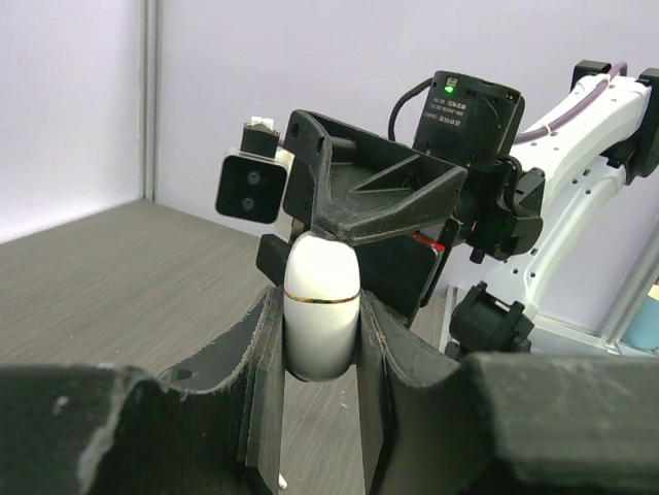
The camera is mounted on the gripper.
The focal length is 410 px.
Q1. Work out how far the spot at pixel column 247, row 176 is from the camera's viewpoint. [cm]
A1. 25.8 cm

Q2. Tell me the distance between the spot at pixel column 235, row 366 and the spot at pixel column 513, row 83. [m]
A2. 0.712 m

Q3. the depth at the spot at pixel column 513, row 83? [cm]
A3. 64.7 cm

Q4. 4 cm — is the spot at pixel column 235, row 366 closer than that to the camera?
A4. nope

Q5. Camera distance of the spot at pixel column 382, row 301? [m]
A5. 0.208 m

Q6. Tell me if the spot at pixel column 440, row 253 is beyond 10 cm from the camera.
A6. yep

